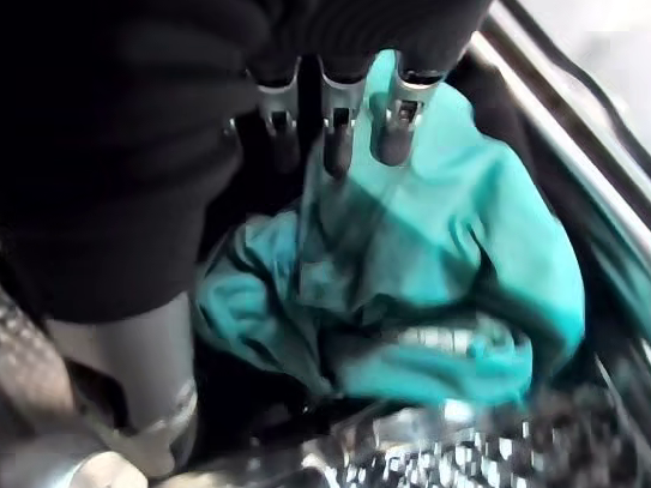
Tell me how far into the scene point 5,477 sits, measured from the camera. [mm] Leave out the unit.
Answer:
122
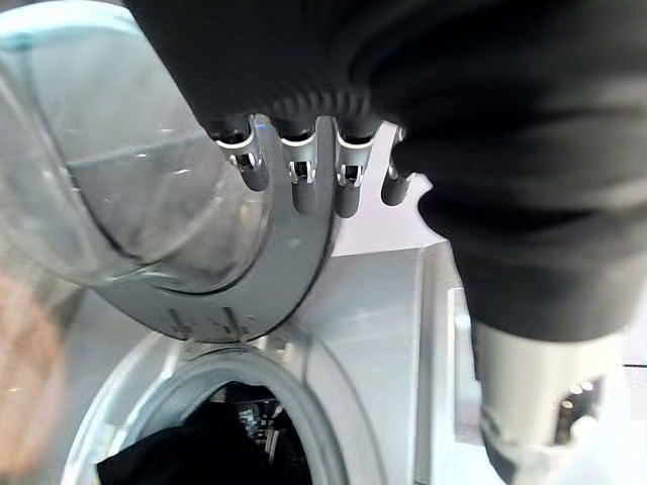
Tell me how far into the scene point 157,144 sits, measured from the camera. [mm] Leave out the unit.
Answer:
272
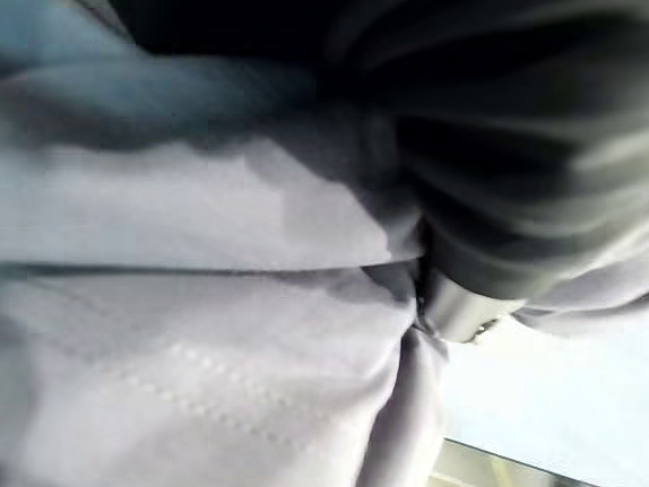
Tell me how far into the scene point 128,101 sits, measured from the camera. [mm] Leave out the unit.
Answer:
66
